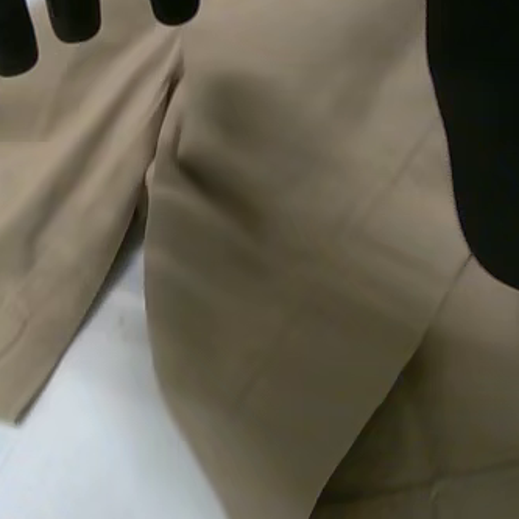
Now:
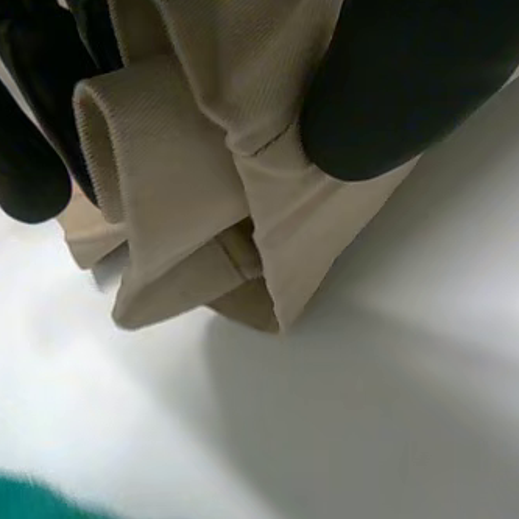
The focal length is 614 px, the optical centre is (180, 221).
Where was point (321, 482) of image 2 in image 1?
out of view
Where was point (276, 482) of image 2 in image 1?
out of view
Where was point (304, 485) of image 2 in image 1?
out of view
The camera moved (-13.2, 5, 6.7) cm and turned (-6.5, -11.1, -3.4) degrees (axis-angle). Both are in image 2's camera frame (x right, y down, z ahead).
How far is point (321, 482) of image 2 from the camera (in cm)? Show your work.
In image 1: out of view, so can't triangulate
Depth by eye ≈ 18.5 cm
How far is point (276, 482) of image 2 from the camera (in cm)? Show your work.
In image 1: out of view, so can't triangulate
Depth by eye ≈ 19.4 cm
